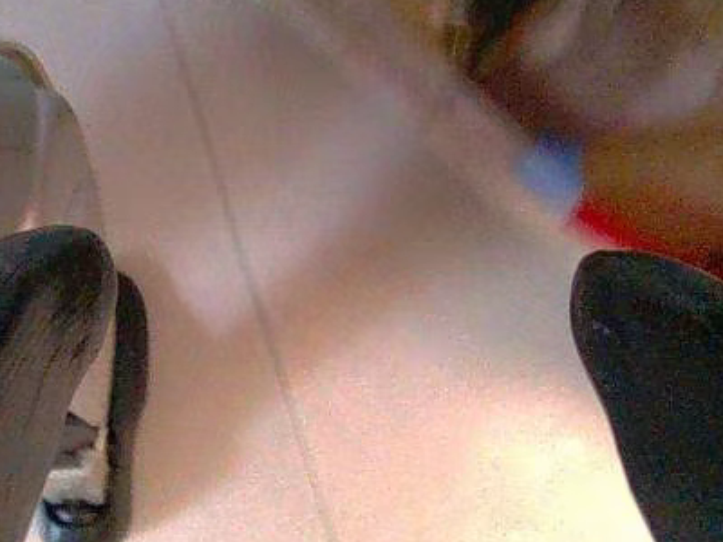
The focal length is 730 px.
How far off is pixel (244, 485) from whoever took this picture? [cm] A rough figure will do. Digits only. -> 54
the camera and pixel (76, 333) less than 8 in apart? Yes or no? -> yes
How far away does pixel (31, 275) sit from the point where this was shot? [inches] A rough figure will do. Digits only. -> 3
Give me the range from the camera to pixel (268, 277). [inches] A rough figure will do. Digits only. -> 22
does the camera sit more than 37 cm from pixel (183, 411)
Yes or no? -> yes
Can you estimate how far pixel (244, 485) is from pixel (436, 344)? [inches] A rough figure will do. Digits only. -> 7
